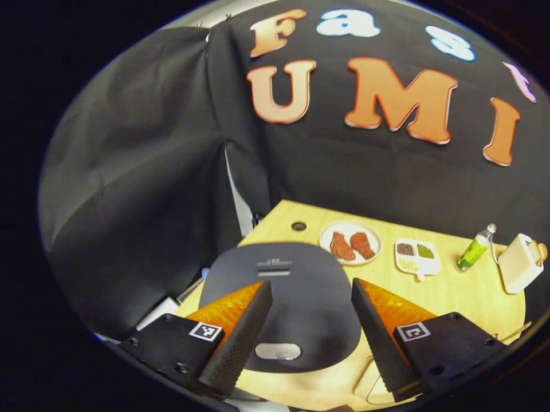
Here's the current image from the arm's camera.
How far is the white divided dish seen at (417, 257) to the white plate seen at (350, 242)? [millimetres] Just about 224 mm.
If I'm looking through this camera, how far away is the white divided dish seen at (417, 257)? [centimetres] Close to 40.4 cm.
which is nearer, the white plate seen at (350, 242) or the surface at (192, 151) It looks like the white plate seen at (350, 242) is nearer.
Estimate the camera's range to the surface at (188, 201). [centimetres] The depth is 86.2 cm.
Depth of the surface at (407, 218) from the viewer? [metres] It's about 0.599 m away.
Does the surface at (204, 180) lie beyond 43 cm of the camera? Yes
